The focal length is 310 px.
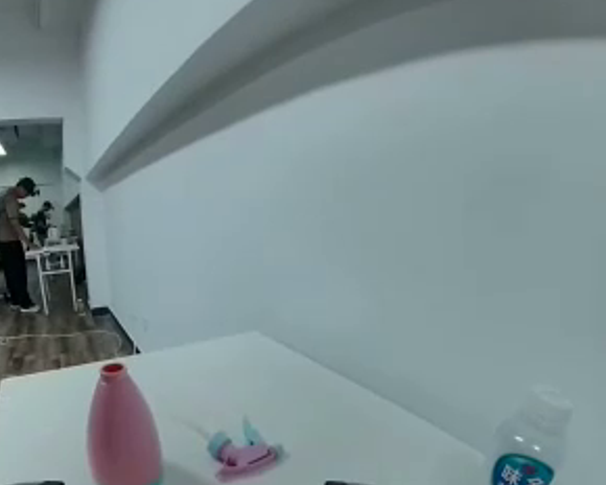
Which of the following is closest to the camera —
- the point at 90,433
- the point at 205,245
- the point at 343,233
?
the point at 90,433

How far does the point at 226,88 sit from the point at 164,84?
20.3 cm

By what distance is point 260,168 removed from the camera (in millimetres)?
876

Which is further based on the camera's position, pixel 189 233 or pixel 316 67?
pixel 189 233

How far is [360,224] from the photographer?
63.9 cm

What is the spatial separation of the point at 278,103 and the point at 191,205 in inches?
22.57

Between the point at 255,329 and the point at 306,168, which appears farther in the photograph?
the point at 255,329

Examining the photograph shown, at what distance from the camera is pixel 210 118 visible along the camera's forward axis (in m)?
1.080

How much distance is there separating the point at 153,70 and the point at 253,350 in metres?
1.011

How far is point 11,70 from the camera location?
2248 mm

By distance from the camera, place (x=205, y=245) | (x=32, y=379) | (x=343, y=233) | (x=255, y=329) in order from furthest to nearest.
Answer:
(x=205, y=245)
(x=255, y=329)
(x=343, y=233)
(x=32, y=379)

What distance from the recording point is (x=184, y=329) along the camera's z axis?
1276mm

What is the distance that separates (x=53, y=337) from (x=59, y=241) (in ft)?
5.110

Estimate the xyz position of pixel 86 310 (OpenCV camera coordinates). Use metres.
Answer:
(-2.428, 0.683, 2.979)

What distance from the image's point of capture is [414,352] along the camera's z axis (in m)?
0.535

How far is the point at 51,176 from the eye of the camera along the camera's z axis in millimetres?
4148

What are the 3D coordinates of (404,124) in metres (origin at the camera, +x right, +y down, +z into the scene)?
(0.175, -0.200, 0.573)

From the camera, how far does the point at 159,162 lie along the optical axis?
1.471 metres

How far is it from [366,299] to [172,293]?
107.3 cm

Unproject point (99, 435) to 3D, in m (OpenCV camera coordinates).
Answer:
(-0.183, 0.178, 0.214)

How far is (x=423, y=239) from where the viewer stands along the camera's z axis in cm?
54.5

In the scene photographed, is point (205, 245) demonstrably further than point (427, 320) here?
Yes

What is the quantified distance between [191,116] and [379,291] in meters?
0.998
